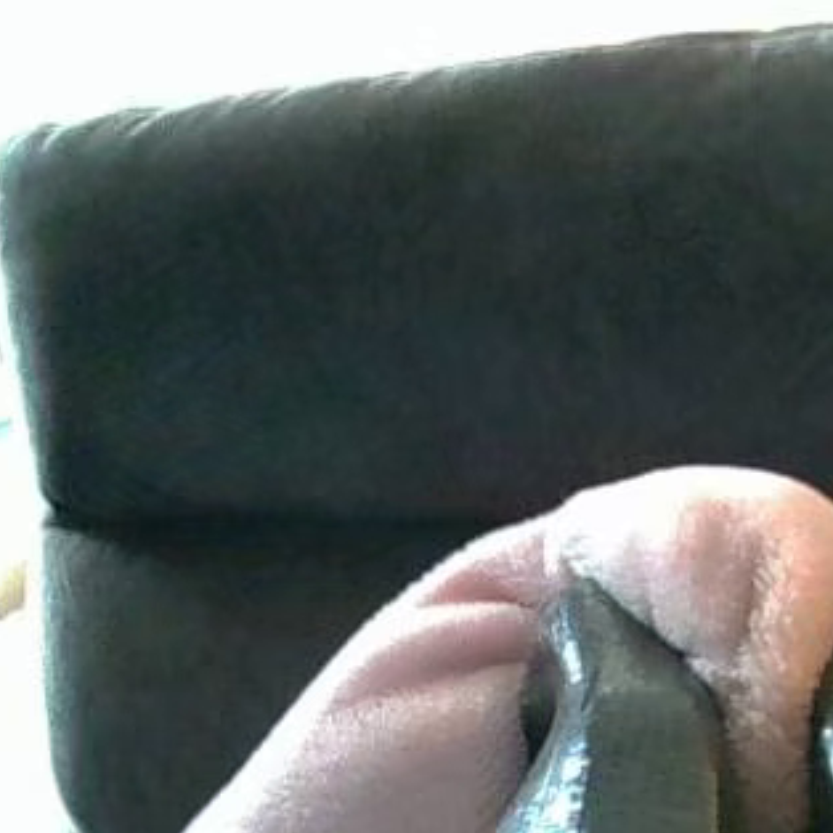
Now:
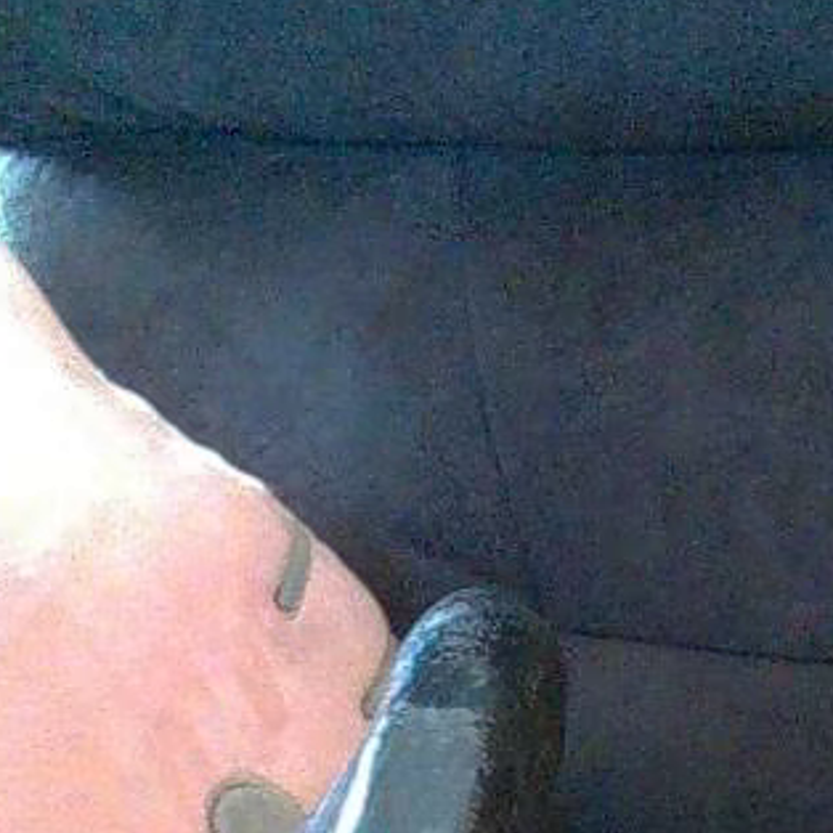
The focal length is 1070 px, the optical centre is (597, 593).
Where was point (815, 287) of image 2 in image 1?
hidden
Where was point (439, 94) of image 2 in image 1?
[442, 492]
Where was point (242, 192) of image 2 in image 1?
[277, 571]
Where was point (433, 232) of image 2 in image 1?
hidden
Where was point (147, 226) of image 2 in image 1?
[194, 599]
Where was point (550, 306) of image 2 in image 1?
hidden
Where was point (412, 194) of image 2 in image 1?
hidden
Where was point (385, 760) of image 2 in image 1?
on the gripper
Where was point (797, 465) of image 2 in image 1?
hidden
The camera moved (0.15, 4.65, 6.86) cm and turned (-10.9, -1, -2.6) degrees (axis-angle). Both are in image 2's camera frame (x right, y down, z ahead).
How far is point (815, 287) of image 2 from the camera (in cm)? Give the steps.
Match in image 1: hidden, so can't triangulate
Estimated depth ≈ 37.7 cm
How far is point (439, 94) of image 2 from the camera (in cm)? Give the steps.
Match in image 1: (442, 492)
Lens distortion: small
Without the rotation = (442, 492) rotated by (10.9, 1, 2.6) degrees = (465, 274)
Parallax in y = 274 - 94 = 180 px
Pixels from centre = 274 - 593 = -319 px
Depth = (focal length · move down - pixels from centre · move ahead) / parallax = (1070 · 4.65 - (-319) · 6.86) / 180 = (4975.5 - (-2188.34)) / 180 = 7163.84 / 180 = 39.8 cm
